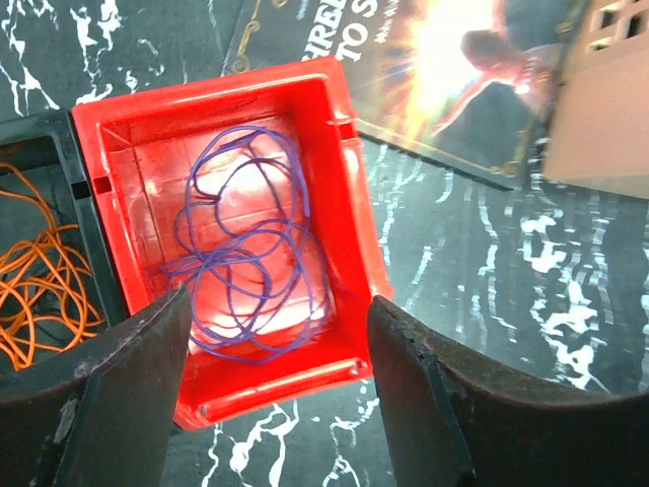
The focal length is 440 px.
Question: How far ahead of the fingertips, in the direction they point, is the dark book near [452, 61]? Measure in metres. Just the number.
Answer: 0.186

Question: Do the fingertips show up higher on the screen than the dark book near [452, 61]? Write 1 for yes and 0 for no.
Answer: 0

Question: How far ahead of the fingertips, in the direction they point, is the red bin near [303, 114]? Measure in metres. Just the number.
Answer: 0.129

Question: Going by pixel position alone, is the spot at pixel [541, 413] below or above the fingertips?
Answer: below

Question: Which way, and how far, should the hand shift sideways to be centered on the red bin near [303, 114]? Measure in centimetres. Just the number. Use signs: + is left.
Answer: -1.4

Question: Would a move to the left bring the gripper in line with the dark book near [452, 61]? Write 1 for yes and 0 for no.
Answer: 0

